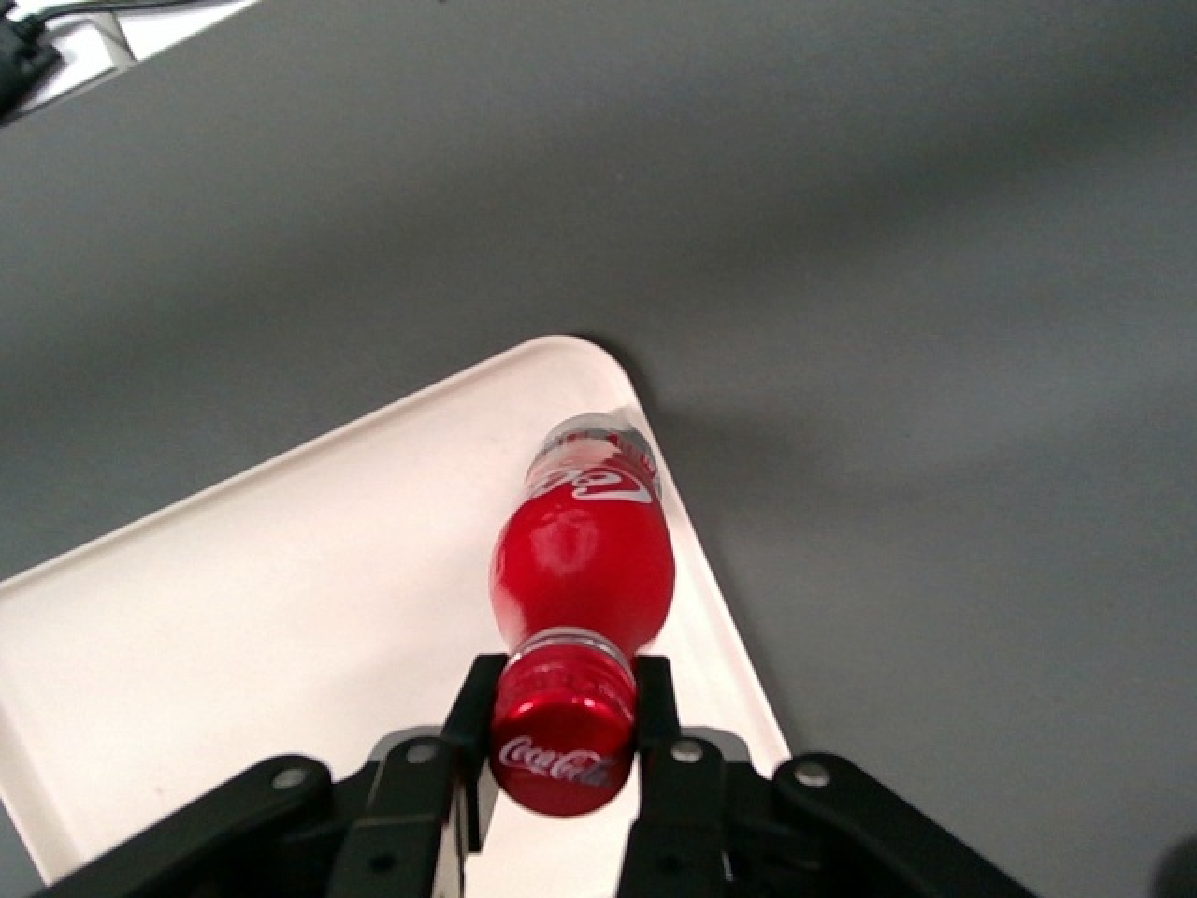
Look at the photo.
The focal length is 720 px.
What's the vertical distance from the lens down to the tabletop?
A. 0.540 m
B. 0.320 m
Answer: B
